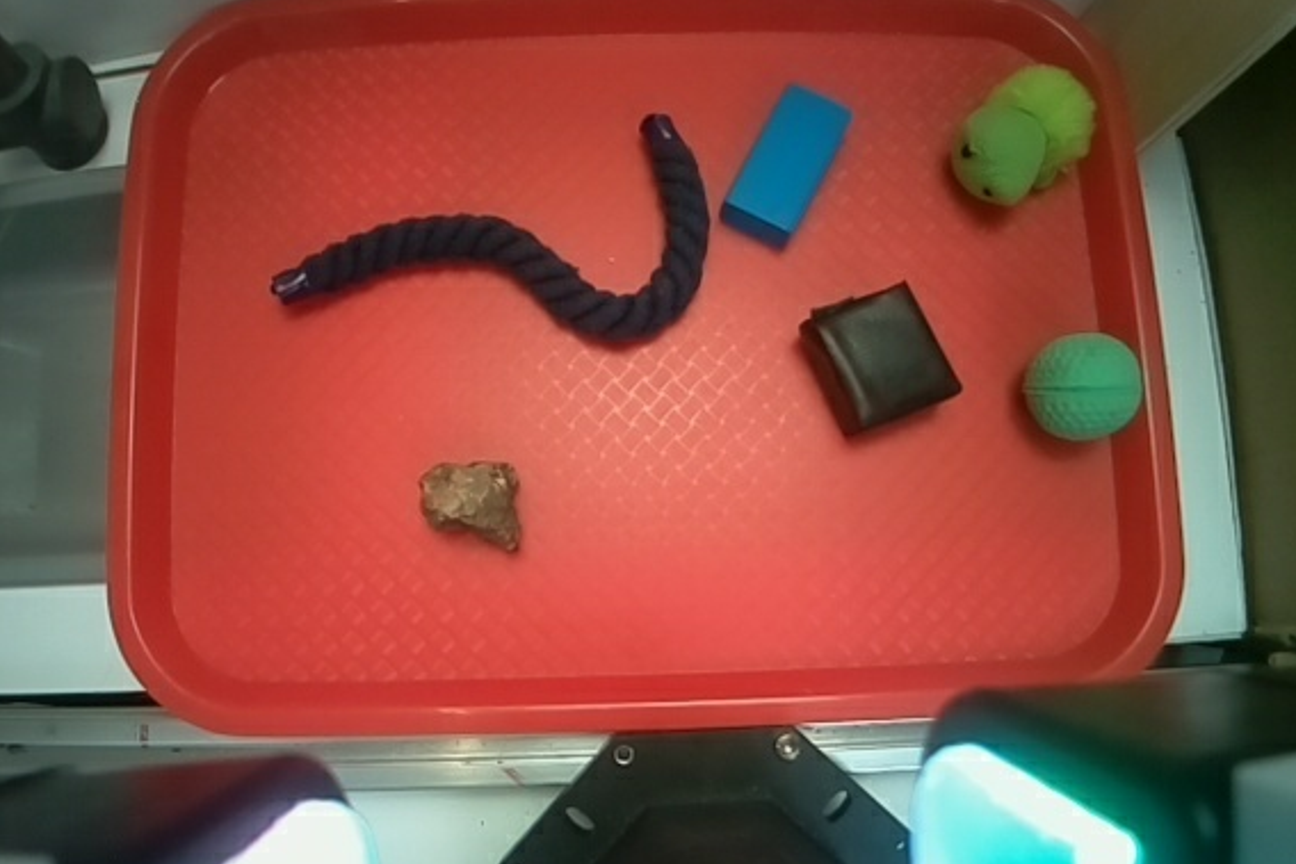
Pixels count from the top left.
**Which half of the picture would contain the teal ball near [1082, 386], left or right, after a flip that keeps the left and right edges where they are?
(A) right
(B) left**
A

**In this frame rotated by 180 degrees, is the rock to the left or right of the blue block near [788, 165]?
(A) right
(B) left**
A

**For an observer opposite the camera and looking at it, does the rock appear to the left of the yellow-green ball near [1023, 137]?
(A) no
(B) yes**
A

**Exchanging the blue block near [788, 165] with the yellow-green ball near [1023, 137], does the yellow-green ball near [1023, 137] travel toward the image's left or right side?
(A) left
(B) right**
A

